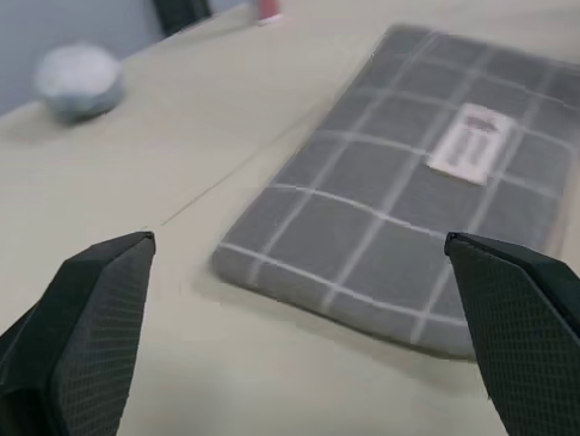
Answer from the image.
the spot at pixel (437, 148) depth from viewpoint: 22 cm
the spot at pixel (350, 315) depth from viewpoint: 17 cm
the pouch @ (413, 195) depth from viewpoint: 21 cm
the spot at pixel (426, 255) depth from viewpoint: 19 cm
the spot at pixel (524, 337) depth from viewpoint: 8 cm
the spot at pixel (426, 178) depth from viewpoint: 21 cm
